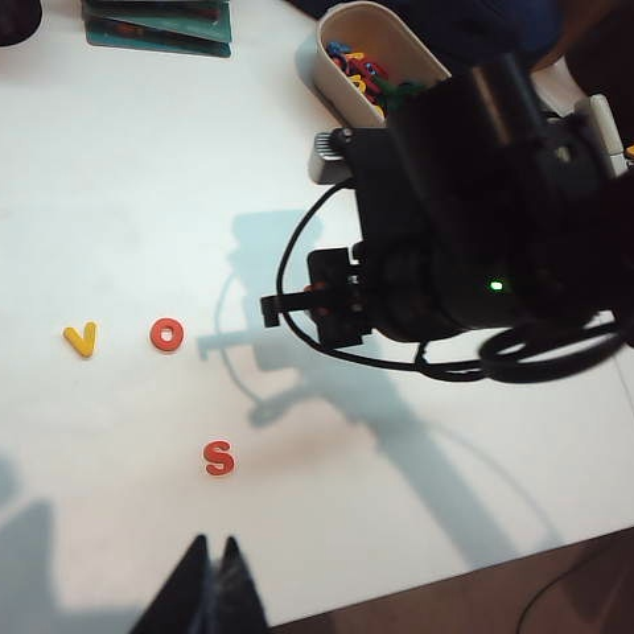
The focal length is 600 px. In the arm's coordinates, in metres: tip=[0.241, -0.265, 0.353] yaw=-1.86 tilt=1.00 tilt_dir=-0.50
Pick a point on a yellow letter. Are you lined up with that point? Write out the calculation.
Yellow letter: pixel (82, 340)
Spot straight below the gripper: (83, 595)
Error right in the image: about -0.027 m
Error up in the image: about 0.161 m
Image right, in the arm's axes = (cos(yaw), sin(yaw)) = (cos(-1.86), sin(-1.86)) = (-0.285, -0.958)
Image up, in the arm's axes = (-sin(yaw), cos(yaw)) = (0.958, -0.285)
Move = error right * image right + error up * image up = -0.027 * (-0.285, -0.958) + 0.161 * (0.958, -0.285) = (0.162, -0.020) m
Goal = tip + move = (0.241, -0.265) + (0.162, -0.020) = (0.403, -0.285) m
Distance to move = sqrt(0.162^2 + (-0.020)^2) = 0.163 m
Lined up (within 0.02 m)? 0.163 >= 0.02, so no
